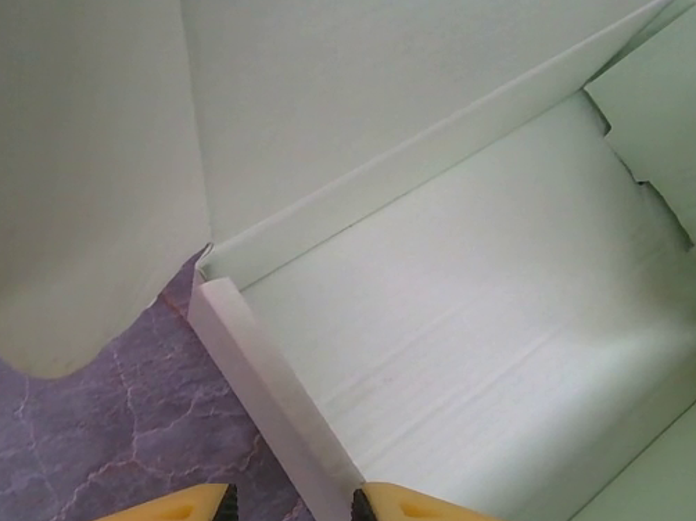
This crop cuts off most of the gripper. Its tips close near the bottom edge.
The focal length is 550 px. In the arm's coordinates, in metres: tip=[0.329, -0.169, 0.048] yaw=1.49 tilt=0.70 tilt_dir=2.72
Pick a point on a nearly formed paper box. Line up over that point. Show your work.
Nearly formed paper box: at (454, 302)
Going straight down, the gripper lands at: (253, 484)
Gap right in the picture ≈ 0.055 m
Gap up in the picture ≈ 0.047 m
Picture right, in the arm's axes = (cos(yaw), sin(yaw)) = (cos(1.49), sin(1.49)) = (0.081, 0.997)
Picture up, in the arm's axes = (-sin(yaw), cos(yaw)) = (-0.997, 0.081)
Move = gap right · picture right + gap up · picture up = 0.055 · (0.081, 0.997) + 0.047 · (-0.997, 0.081) = (-0.042, 0.059) m
Goal = tip + move = (0.329, -0.169) + (-0.042, 0.059) = (0.287, -0.110) m
Distance to move = √((-0.042)² + 0.059²) = 0.072 m
Lined up already (within 0.02 m)? 0.072 ≥ 0.02, so no
